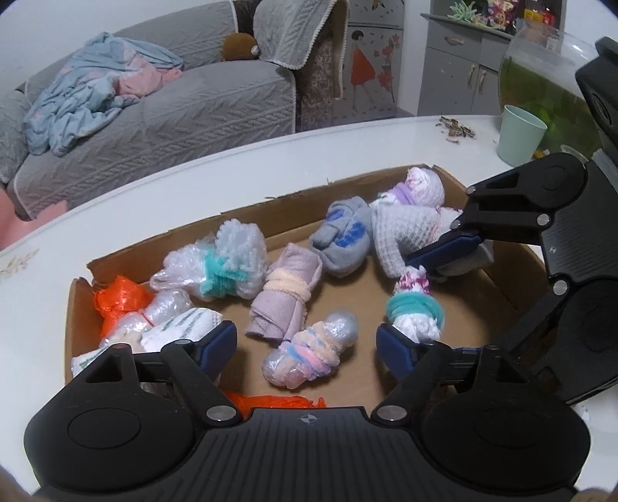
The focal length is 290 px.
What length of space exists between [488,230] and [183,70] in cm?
146.2

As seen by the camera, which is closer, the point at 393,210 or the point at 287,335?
the point at 287,335

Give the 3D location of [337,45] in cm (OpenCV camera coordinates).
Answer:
(11.4, -82.8, 86.7)

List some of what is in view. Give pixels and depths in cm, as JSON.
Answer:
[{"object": "worktop", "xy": [155, 185], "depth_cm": 31.6}]

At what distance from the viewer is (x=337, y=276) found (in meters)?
0.214

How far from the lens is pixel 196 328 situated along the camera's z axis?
142 millimetres

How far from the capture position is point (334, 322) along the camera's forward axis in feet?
0.503

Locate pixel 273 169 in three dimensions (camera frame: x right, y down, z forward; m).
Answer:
(-0.039, -0.108, 0.321)

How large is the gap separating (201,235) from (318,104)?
105.6 cm

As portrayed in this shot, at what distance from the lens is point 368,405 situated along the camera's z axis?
0.505 feet

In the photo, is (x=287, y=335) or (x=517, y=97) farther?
(x=517, y=97)

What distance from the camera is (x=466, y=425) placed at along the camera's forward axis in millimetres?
49

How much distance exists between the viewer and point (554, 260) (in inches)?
3.66

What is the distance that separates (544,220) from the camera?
4.14 inches

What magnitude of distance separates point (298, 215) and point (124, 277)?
139mm

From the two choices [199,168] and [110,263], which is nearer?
[110,263]

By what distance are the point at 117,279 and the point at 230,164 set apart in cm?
21.3

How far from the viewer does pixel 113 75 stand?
0.766 m
